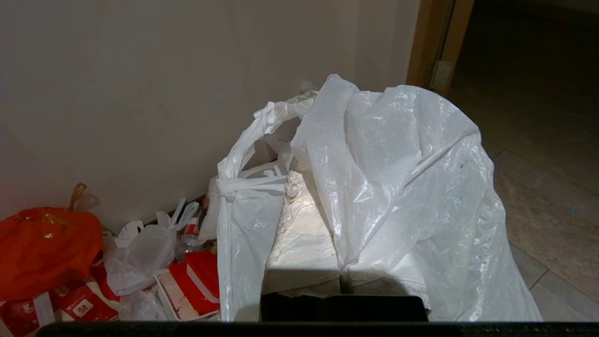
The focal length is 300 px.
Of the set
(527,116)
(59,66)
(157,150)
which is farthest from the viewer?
(527,116)

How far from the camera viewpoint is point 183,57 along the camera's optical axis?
715 millimetres

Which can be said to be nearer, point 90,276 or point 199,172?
point 90,276

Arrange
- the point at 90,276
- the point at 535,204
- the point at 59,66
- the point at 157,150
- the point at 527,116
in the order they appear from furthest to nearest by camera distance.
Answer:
the point at 527,116, the point at 535,204, the point at 157,150, the point at 90,276, the point at 59,66

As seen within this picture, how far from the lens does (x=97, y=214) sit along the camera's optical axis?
2.642 ft

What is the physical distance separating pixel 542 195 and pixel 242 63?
3.247ft

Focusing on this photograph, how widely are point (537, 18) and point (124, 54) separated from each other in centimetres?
250.8

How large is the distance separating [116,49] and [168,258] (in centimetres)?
52.2

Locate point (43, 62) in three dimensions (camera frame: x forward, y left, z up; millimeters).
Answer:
(576, 493, 204)

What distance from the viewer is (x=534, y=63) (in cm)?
159.7

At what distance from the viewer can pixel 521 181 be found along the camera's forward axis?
3.237ft

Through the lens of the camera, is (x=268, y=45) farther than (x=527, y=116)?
No

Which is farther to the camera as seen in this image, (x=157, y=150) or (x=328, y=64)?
(x=328, y=64)

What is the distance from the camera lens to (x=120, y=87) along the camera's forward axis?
67.5 centimetres

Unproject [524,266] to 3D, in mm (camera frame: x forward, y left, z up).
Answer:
(774, -579, -250)

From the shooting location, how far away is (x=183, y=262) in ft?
2.728

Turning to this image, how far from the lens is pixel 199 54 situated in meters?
0.733

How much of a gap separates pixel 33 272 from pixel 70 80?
1.253 ft

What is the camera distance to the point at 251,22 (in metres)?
0.765

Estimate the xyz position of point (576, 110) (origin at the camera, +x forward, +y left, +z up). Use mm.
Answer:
(1260, -1160, 248)

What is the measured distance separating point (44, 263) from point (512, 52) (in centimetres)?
222.0

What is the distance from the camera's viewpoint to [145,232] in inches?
32.32

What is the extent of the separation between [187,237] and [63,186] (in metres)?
0.323
